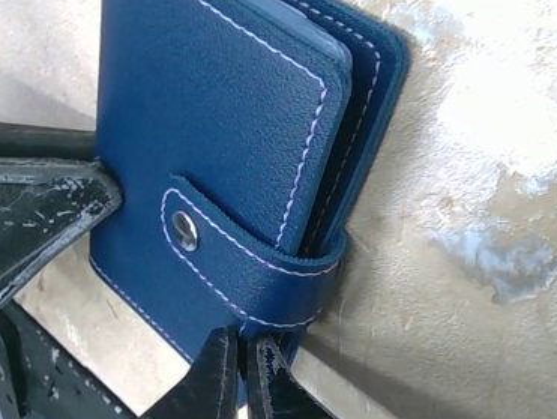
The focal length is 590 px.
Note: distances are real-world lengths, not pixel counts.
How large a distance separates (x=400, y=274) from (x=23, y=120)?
0.163 meters

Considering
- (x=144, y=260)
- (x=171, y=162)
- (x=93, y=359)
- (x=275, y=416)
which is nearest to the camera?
(x=275, y=416)

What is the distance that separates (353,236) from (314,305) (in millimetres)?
17

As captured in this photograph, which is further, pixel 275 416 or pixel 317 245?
pixel 317 245

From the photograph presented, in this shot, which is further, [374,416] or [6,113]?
[6,113]

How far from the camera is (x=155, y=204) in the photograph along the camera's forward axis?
0.147 m

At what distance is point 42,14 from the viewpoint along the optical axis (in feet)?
0.617

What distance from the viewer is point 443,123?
0.107m

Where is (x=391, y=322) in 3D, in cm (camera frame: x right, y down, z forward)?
(2.5, 2.5, 12.9)

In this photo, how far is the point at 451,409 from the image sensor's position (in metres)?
0.124

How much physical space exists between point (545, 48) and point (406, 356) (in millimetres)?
68

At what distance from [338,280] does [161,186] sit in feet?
0.157

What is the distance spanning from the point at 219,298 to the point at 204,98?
0.045m

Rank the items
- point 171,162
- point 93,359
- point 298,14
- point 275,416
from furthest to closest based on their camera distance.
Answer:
point 93,359 > point 171,162 > point 298,14 > point 275,416

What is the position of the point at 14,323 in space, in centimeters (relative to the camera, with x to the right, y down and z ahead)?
(-14.1, 6.0, 30.3)

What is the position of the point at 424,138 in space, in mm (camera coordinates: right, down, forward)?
(26, -13, 110)

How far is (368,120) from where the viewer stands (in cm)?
11.0

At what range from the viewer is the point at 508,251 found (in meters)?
0.105

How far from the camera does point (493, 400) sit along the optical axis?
11.7 centimetres

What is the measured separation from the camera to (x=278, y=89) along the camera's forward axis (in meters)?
0.106

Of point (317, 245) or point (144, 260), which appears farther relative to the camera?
point (144, 260)

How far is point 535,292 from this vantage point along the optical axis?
0.104m

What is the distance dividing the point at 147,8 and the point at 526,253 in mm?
88
